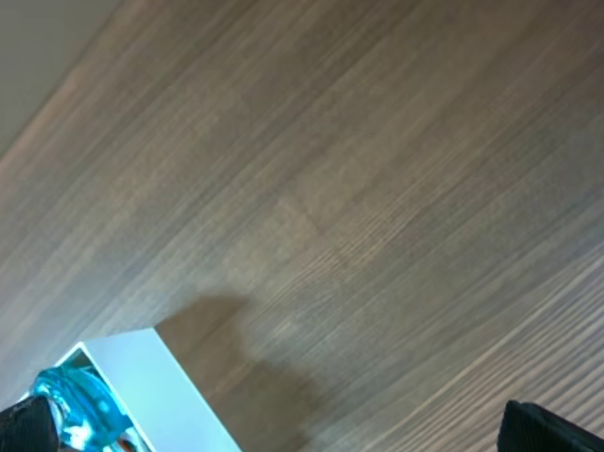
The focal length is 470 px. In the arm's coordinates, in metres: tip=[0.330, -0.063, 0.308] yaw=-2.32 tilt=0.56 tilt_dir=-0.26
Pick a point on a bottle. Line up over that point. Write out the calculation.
Bottle: pixel (72, 402)
Where the gripper would land: (394, 311)
Gap right in the picture ≈ -0.227 m
Gap up in the picture ≈ -0.065 m
Picture right, in the arm's axes = (cos(yaw), sin(yaw)) = (cos(-2.32), sin(-2.32)) = (-0.681, -0.732)
Picture up, in the arm's axes = (-sin(yaw), cos(yaw)) = (0.732, -0.681)
Move = gap right × picture right + gap up × picture up = -0.227 × (-0.681, -0.732) + (-0.065) × (0.732, -0.681) = (0.107, 0.210) m
Goal = tip + move = (0.330, -0.063) + (0.107, 0.210) = (0.437, 0.147) m
Length of the move = √(0.107² + 0.210²) = 0.236 m
Lined up before moving (within 0.02 m)? 0.236 ≥ 0.02, so no
